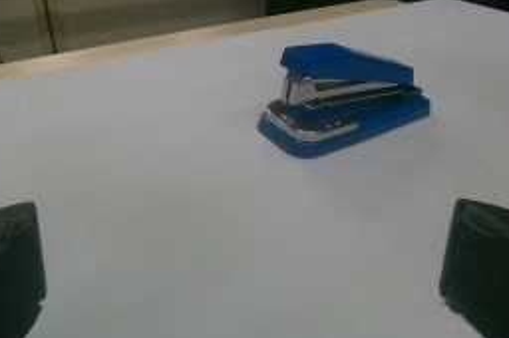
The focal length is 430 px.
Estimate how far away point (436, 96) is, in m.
0.359
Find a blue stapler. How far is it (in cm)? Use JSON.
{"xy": [352, 96], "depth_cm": 29.9}
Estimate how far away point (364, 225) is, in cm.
23.4
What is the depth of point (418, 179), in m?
0.266
